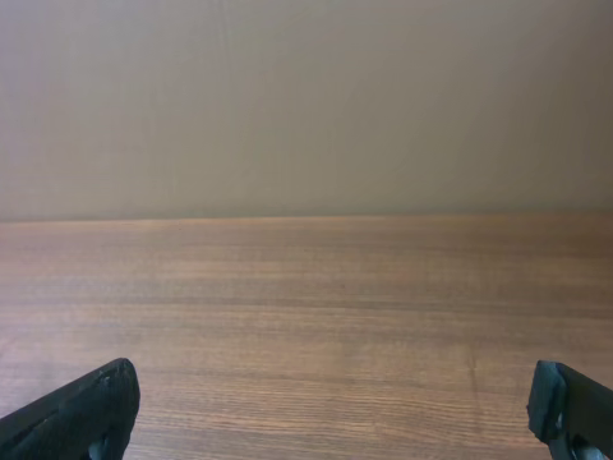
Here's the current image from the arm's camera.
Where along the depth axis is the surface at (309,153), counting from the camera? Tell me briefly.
It's 61.0 centimeters away.

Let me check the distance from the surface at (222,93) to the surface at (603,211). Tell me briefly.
~56.2 centimeters

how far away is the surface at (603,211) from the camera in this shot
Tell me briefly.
Somewhere near 54.8 centimeters.

